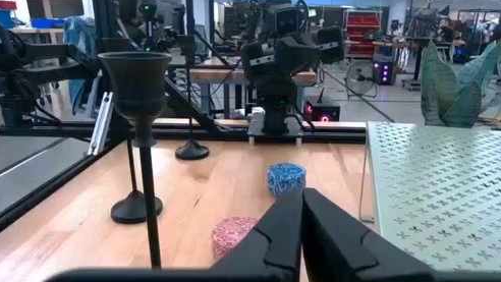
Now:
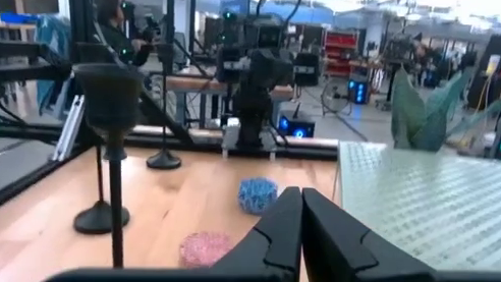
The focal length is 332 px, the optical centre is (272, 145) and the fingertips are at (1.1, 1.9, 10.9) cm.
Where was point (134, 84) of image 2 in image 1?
[158, 65]
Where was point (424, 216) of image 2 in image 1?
[460, 192]
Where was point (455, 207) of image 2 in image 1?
[494, 182]
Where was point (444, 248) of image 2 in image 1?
[475, 230]
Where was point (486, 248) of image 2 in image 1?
out of view
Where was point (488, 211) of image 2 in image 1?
out of view
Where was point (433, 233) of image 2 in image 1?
[470, 210]
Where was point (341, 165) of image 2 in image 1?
[370, 145]
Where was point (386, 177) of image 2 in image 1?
[418, 155]
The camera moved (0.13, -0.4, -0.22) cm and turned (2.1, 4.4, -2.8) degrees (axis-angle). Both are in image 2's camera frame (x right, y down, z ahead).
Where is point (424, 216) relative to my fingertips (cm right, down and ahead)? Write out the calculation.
In image 1: (460, 192)
Lens distortion: small
Corrected for the turn = (460, 192) rotated by (-2.1, -4.4, 2.8) degrees = (426, 211)
Disparity in y = 211 − 216 = -5 px, too small to triangulate
Depth by eye ≈ 25.0 cm
Right of the camera = (x − centre x) × depth / focal length = (424 − 272) × 25.0 / 332 = 11.4 cm
Down from the camera = (y − centre y) × depth / focal length = (216 − 145) × 25.0 / 332 = 5.3 cm
Offset = (right, down, depth) − fingertips = (11.4, 5.3, 25.0) − (1.1, 1.9, 10.9) = (10.3, 3.4, 14.1) cm
If I closed now, would that point be between the fingertips? no
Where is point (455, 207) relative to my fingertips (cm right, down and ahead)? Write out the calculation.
In image 1: (494, 182)
Lens distortion: small
Corrected for the turn = (494, 182) rotated by (-2.1, -4.4, 2.8) degrees = (458, 202)
Disparity in y = 202 − 207 = -5 px, too small to triangulate
Depth by eye ≈ 27.3 cm
Right of the camera ≈ 15.2 cm
Down from the camera ≈ 5.1 cm
Offset = (right, down, depth) − fingertips = (15.2, 5.1, 27.3) − (1.1, 1.9, 10.9) = (14.1, 3.2, 16.4) cm
If I closed now, would that point be between the fingertips? no
